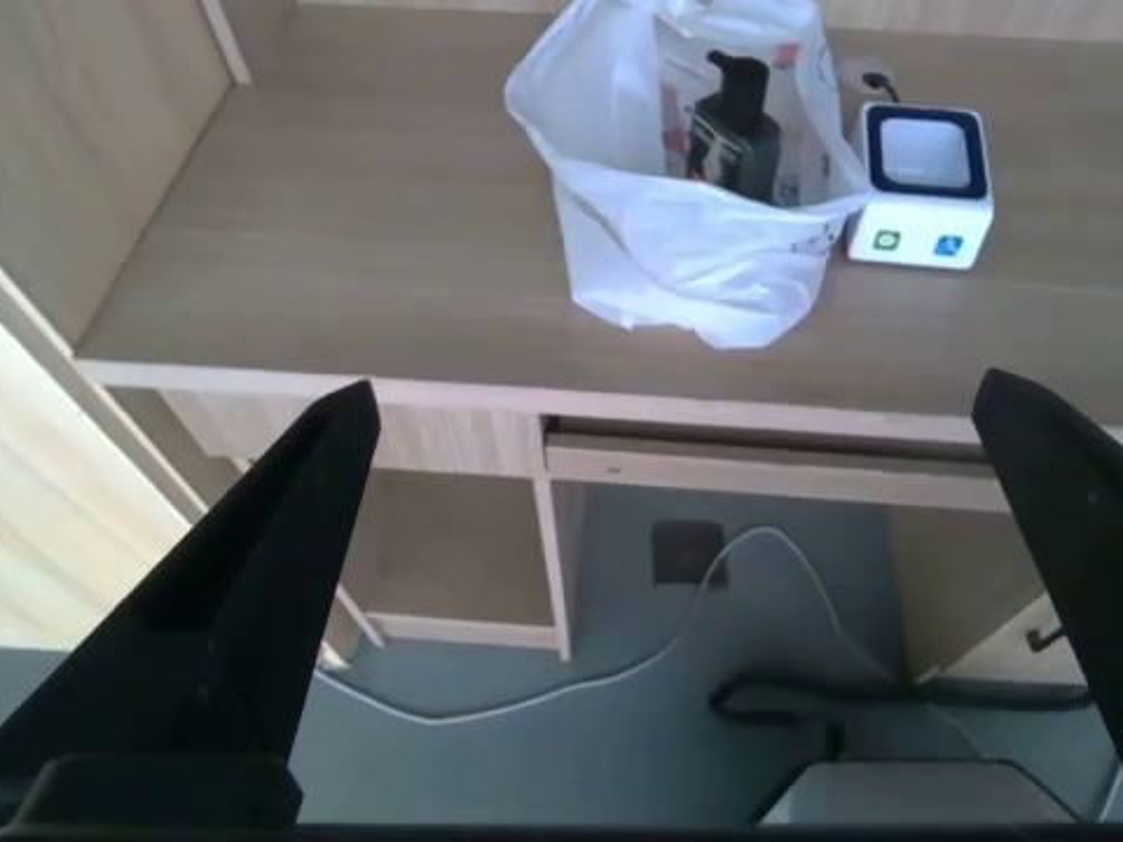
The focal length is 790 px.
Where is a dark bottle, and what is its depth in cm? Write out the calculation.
Location: (733, 132)
Opposite edges: (692, 117), (777, 133)
Size in pixels = √((777 - 692)² + (133 - 117)²) = 86 px
True size ≈ 5.8 cm
Distance from the camera = focal length × true size / size in pixels = 790 × 5.8 / 86 = 53.3 cm
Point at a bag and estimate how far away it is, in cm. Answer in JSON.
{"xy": [698, 258], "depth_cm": 48.0}
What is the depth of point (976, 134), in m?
0.561
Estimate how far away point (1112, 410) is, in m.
0.503
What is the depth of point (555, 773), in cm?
102.4
